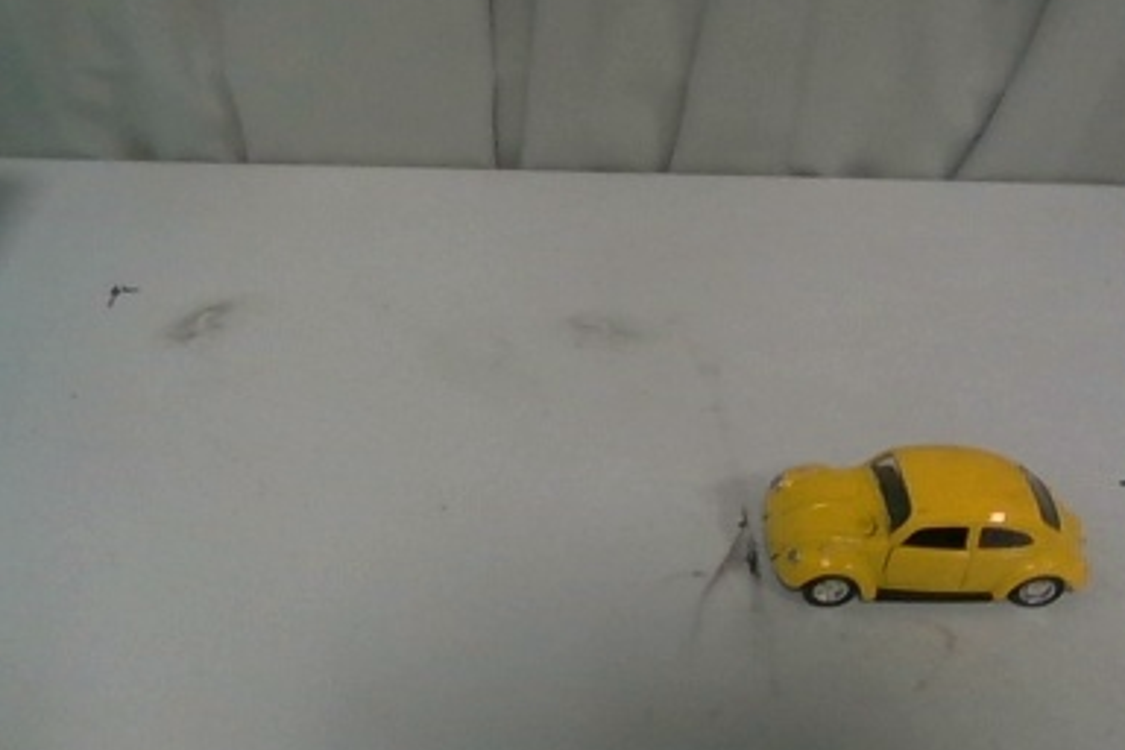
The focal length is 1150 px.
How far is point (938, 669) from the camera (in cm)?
36.7
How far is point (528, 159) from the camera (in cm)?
59.2
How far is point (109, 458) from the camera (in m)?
0.455
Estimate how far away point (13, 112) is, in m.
0.560
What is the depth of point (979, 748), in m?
0.346
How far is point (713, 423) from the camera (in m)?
0.458
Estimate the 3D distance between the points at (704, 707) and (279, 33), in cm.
34.2
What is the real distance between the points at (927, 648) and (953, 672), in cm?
1.0
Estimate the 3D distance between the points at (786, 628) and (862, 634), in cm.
2.4
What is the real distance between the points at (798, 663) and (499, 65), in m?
0.299
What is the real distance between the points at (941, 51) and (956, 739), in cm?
30.6
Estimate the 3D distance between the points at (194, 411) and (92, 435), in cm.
4.1
